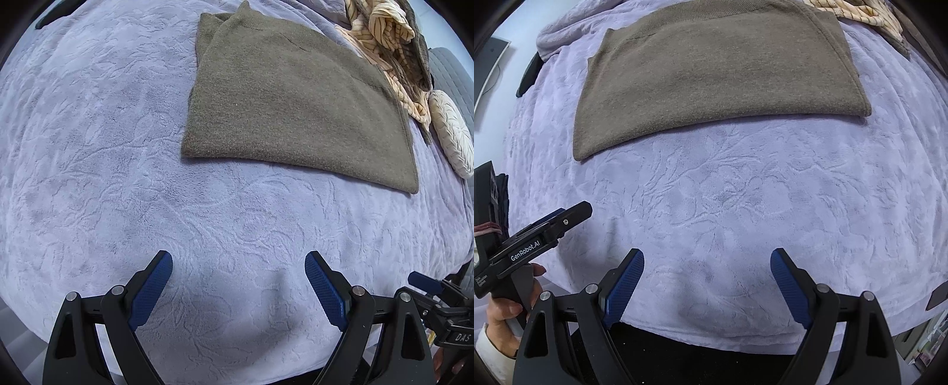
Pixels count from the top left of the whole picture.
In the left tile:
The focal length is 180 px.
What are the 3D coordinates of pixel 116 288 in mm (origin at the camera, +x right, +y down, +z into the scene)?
(-59, 42, 67)

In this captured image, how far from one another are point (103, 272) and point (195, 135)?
0.423ft

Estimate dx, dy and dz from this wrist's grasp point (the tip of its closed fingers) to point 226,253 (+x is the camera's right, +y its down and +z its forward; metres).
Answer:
(-0.009, 0.005, 0.006)

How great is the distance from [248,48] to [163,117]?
0.119 metres

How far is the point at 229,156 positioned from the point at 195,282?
101mm

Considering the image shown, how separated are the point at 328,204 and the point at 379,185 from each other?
4.29 inches

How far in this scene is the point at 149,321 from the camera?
11.1 cm

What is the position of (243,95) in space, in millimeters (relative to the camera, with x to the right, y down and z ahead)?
(5, -90, 137)

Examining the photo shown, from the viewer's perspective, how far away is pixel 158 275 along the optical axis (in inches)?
3.65

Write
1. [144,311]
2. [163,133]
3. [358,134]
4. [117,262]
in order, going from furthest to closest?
[358,134], [163,133], [117,262], [144,311]

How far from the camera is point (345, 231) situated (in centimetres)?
17.0

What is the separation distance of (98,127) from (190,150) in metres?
0.094

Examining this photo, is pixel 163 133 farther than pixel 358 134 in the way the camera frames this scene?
No

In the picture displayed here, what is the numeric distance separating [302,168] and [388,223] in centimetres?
16.3

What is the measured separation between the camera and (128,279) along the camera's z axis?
0.112 m

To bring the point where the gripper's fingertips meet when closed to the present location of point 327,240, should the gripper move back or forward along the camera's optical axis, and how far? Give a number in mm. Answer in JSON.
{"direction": "forward", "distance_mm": 31}

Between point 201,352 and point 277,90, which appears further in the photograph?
point 277,90

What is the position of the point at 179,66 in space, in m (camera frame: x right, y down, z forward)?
(-0.063, -0.143, 0.148)

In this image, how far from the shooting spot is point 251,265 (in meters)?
0.140

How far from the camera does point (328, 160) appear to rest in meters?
0.160

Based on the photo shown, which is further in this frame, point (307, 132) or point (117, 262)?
point (307, 132)

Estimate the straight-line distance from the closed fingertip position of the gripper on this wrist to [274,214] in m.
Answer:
0.044

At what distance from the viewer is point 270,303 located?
0.457 feet

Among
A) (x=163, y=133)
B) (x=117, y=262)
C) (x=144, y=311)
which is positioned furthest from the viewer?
(x=163, y=133)

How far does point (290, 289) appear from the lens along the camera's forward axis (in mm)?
146

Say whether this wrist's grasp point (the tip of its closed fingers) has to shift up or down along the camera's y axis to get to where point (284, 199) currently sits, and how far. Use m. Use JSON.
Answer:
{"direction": "up", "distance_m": 0.037}

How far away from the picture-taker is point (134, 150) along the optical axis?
0.129m
